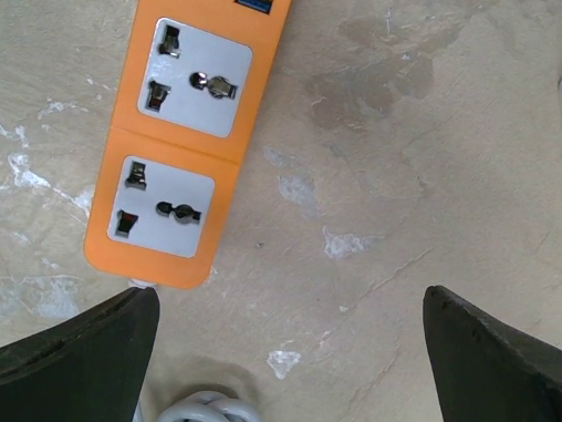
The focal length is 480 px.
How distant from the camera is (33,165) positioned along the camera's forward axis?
0.669 ft

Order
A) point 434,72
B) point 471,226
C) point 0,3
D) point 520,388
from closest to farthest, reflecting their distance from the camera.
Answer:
point 520,388 < point 0,3 < point 434,72 < point 471,226

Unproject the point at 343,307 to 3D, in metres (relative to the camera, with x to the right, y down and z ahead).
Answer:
(0.032, 0.048, 0.238)

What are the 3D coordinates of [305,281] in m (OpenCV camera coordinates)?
(0.013, 0.035, 0.232)

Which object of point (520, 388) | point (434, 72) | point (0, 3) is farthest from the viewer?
point (434, 72)

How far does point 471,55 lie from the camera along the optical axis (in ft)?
0.679

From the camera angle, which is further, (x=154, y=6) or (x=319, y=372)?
(x=319, y=372)

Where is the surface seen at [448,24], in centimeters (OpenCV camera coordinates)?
(7.3, -8.1, 20.2)

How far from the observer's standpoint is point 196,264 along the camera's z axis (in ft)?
0.625

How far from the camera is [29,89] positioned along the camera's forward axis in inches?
7.68

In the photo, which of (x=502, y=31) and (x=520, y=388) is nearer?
(x=520, y=388)

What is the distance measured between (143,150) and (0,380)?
0.108 metres

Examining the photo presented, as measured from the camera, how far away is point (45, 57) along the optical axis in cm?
19.2

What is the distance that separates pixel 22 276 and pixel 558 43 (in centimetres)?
26.3

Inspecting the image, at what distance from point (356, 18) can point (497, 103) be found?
0.077 metres

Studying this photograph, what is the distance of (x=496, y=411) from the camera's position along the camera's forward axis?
0.087 m

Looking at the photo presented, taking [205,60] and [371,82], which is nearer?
[205,60]

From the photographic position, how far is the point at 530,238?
237 millimetres

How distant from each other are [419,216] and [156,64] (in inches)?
5.36

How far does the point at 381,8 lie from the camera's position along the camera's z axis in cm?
19.8

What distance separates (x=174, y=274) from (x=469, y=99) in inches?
5.94

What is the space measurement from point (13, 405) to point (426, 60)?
0.193 meters

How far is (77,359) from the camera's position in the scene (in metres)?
0.100
